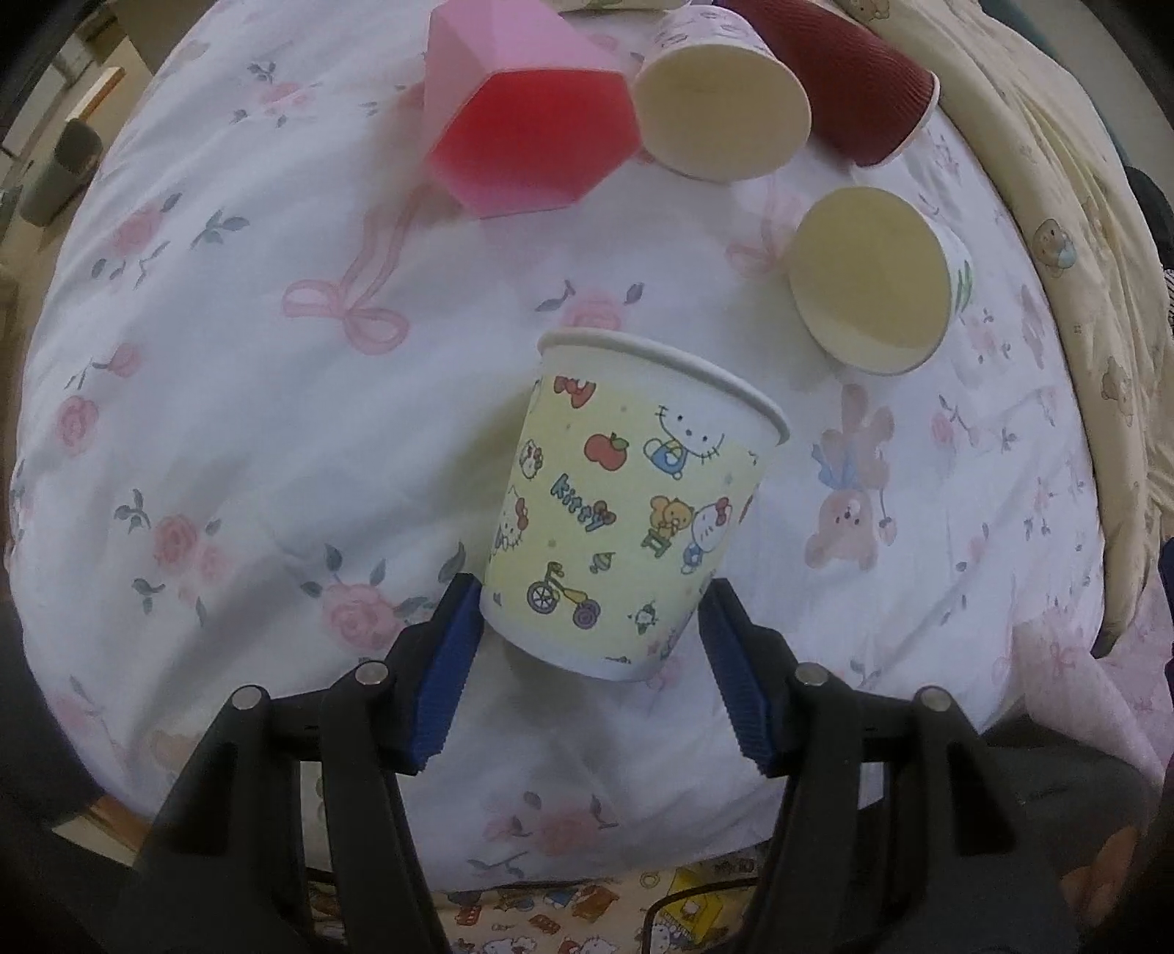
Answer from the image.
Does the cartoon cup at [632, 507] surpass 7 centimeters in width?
no
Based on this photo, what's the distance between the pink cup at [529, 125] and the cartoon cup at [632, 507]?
approximately 11 centimeters
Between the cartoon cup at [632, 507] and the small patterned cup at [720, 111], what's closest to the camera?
the cartoon cup
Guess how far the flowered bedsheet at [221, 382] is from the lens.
approximately 11 centimeters
